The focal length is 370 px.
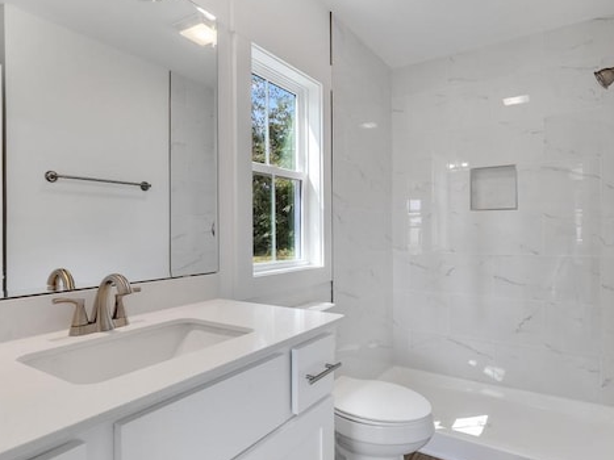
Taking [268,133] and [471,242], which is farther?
[471,242]

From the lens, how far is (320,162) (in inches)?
81.4

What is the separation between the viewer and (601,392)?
210cm

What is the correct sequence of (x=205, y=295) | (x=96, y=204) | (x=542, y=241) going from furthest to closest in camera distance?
(x=542, y=241), (x=205, y=295), (x=96, y=204)

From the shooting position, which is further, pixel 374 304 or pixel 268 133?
pixel 374 304

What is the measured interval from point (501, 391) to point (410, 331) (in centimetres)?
70

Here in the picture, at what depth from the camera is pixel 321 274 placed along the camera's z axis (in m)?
2.01

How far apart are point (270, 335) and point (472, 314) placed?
2.04 metres

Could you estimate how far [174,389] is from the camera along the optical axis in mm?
670

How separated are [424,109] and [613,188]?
4.27 feet

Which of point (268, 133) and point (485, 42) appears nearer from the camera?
point (268, 133)

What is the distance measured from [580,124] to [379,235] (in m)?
1.43

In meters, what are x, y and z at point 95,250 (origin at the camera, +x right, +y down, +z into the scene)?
(-0.62, 0.06, 1.13)

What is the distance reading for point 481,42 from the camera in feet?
7.96

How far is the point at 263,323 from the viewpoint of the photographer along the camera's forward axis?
1.06 m

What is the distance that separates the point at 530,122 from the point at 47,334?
2675 millimetres

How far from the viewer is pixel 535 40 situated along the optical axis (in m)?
2.31

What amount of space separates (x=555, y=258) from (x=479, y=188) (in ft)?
2.15

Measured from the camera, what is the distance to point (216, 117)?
147 cm

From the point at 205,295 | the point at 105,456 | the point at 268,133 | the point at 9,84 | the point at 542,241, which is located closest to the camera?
the point at 105,456

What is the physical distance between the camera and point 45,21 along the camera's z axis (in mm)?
1059

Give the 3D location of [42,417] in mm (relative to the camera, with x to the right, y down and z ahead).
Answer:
(-365, 260, 540)

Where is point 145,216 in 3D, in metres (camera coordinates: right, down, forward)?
(-0.54, -0.05, 1.28)
